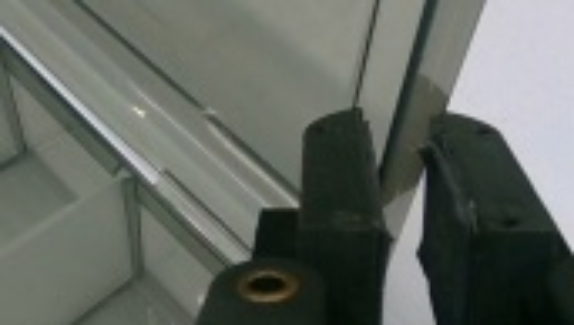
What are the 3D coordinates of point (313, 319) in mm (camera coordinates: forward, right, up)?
(67, 3, -14)

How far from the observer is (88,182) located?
191 mm

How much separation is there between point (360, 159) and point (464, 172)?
13 millimetres

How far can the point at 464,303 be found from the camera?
7.6 centimetres

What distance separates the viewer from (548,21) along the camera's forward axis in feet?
0.847

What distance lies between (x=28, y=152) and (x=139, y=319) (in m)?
0.057

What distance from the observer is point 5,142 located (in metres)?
0.187

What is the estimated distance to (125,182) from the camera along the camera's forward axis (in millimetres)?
146

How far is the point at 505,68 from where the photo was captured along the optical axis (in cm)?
23.9

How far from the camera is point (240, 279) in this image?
7.2 cm

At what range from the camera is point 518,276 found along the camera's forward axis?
0.074m

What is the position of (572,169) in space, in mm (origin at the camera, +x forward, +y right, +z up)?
(215, 86, -2)

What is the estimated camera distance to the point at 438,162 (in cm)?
9.0

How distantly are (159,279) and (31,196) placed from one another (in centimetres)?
4.1

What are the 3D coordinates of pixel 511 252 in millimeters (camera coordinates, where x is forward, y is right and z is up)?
(74, 23, -9)
